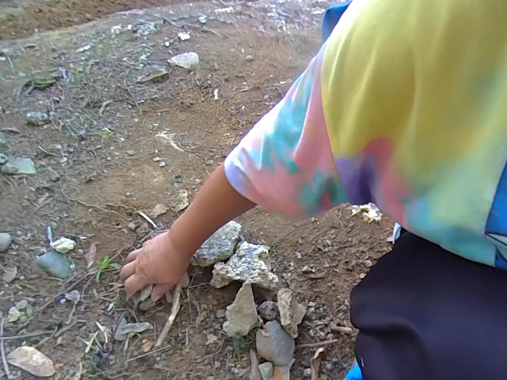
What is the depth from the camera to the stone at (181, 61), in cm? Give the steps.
Edge pixels: (169, 63), (198, 54)
True span parallel to the image plane ≈ 10.5 cm
Apparent span = √((198 - 169)² + (63 - 54)²) = 30 px
Focal length ≈ 280 px
Depth = focal length · true span / apparent span = 280 · 10.5 / 30 = 98.0 cm
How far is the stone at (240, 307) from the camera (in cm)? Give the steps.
Edge pixels: (244, 283), (244, 336)
True span parallel to the image plane ≈ 8.9 cm
Apparent span = 336 - 283 = 53 px
Depth = focal length · true span / apparent span = 280 · 8.9 / 53 = 47.0 cm
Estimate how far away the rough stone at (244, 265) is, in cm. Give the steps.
Edge pixels: (210, 280), (278, 279)
True span parallel to the image plane ≈ 12.5 cm
Apparent span = √((278 - 210)² + (280 - 279)²) = 68 px
Depth = focal length · true span / apparent span = 280 · 12.5 / 68 = 51.5 cm
